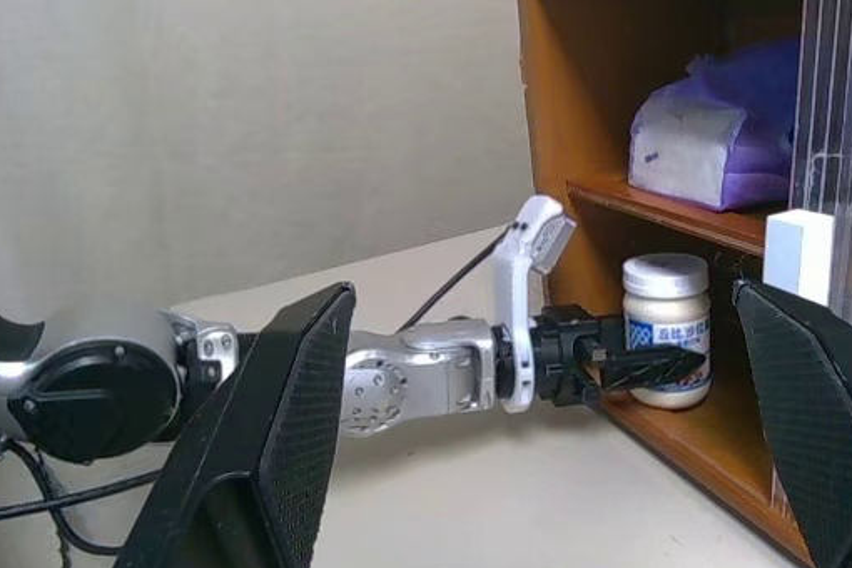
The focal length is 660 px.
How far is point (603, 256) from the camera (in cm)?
46.7
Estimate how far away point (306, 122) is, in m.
0.94
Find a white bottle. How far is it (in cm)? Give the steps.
Location: (665, 284)
Edges: (627, 332), (709, 330)
Apparent size = sqrt((709 - 627)^2 + (332 - 330)^2) = 82 px
Physical size: about 5.0 cm
Depth = focal length * physical size / apparent size = 660 * 5.0 / 82 = 40.2 cm
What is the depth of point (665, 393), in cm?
41.3
